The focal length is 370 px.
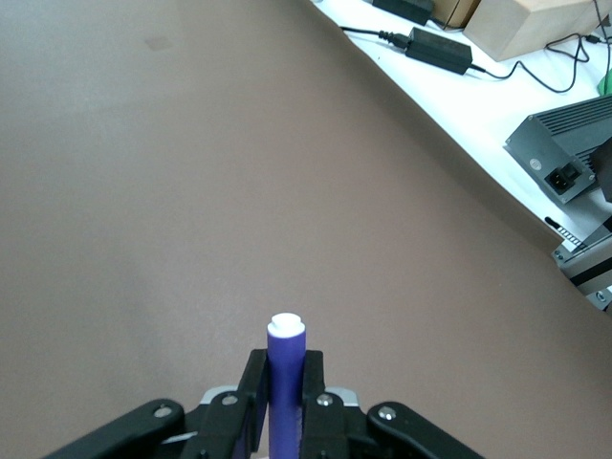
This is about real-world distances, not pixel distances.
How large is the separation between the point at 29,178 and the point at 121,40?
0.225m

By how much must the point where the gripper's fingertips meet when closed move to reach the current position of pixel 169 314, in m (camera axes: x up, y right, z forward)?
(-0.002, -0.100, 0.128)

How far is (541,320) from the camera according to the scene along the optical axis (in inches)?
14.53

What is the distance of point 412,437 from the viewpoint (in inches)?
3.85

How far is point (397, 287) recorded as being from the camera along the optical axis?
35.3 centimetres

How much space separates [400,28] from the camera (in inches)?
25.40

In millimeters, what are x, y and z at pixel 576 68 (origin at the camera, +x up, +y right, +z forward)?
(325, 526, 724)

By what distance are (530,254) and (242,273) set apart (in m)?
0.319

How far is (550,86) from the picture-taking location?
2.169 ft

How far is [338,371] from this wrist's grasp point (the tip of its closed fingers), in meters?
0.147

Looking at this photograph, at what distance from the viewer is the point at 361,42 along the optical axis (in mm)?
588

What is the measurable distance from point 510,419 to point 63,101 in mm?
518

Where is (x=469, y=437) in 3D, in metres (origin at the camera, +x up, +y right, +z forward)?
(-0.163, 0.128, 0.293)

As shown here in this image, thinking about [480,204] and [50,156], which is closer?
[50,156]

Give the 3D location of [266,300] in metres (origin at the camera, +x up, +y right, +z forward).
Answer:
(-0.057, -0.036, 0.316)

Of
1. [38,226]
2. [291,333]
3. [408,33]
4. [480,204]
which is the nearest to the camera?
[291,333]

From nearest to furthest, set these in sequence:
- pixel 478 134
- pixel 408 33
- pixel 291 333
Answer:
pixel 291 333
pixel 478 134
pixel 408 33

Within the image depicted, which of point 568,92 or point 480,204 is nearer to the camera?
point 480,204

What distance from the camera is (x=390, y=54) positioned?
58.9 centimetres

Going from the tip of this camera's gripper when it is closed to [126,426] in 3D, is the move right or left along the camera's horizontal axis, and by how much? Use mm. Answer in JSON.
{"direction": "left", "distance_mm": 41}

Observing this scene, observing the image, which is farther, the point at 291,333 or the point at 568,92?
the point at 568,92

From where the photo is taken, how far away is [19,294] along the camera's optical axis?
0.897 feet

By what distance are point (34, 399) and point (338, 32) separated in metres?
0.584

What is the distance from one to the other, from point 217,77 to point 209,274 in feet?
0.870

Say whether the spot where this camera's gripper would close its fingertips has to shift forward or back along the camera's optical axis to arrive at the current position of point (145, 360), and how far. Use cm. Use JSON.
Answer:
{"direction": "forward", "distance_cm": 10.6}

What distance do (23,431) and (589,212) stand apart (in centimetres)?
63.4

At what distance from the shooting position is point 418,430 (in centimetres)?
10.1
